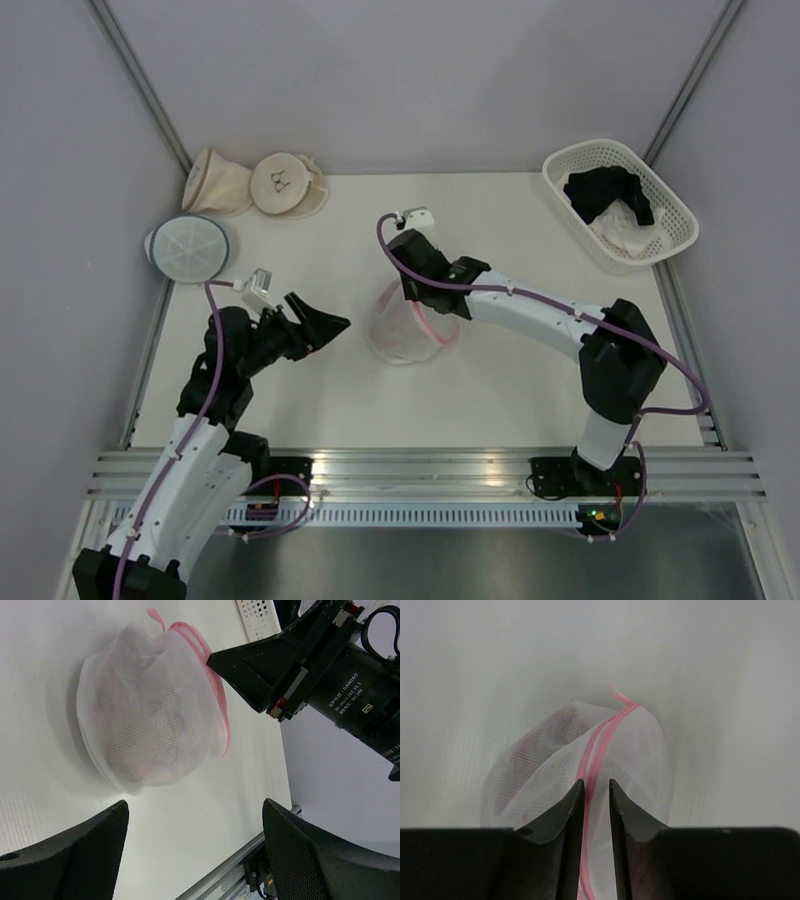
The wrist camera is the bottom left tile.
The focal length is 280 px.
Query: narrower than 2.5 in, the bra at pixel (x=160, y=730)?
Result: no
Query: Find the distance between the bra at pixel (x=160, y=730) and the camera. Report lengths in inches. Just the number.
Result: 10
